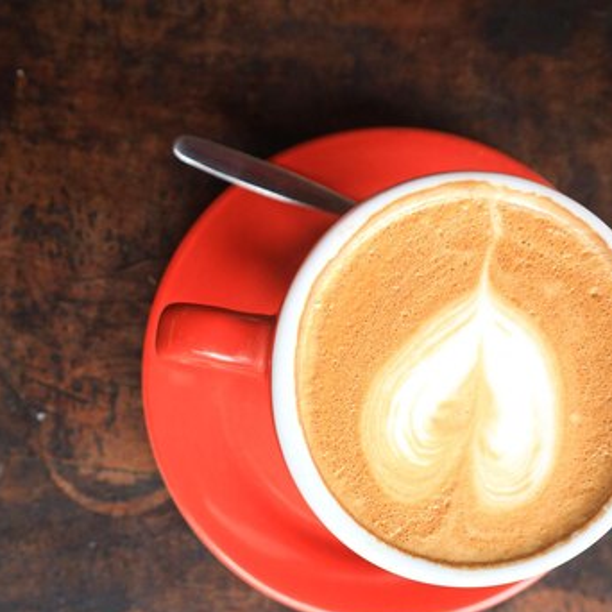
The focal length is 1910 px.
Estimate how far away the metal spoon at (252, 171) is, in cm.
52.7
